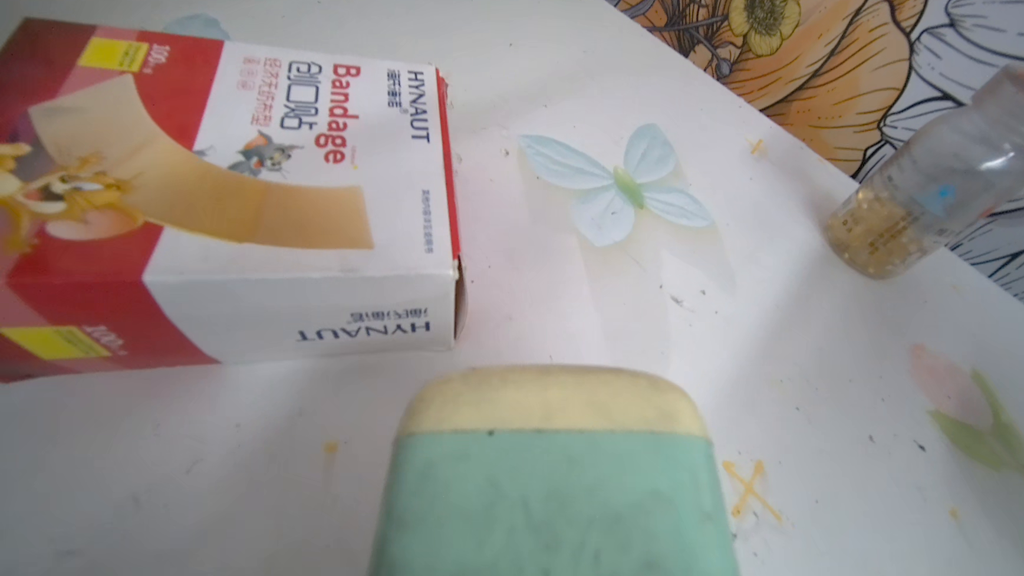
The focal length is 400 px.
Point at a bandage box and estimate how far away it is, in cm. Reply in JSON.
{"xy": [230, 201], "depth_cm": 11.4}
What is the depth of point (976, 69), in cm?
26.4
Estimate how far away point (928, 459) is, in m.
0.180
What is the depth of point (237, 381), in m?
0.131
